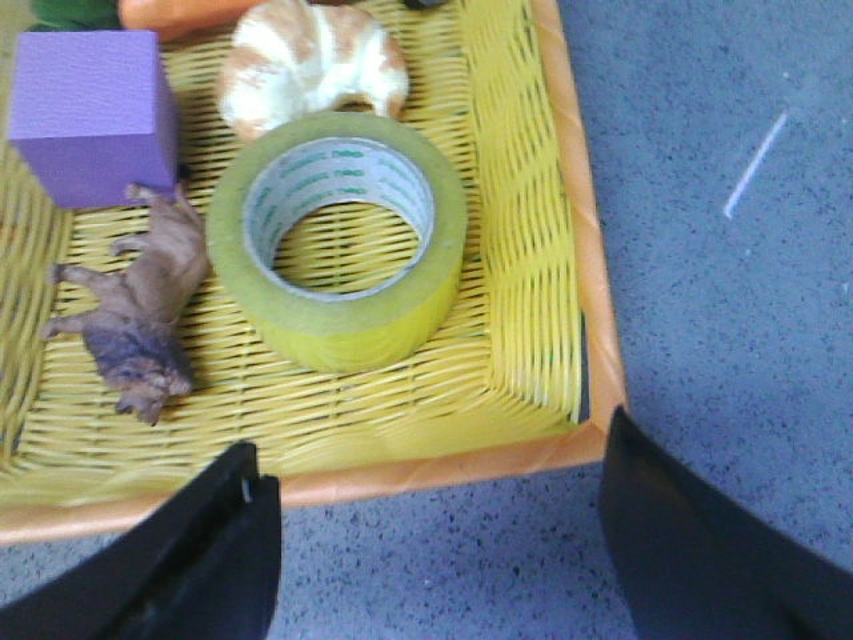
To reach the purple block at (93, 120) starting at the tape at (312, 163), which would be the wrong way to move in the image, right or left?
A. left
B. right
Answer: B
If every pixel's x is replaced by the image width minus x, which side of the purple block at (93, 120) does the croissant at (303, 59) land on, left or right?
A. right
B. left
Answer: B
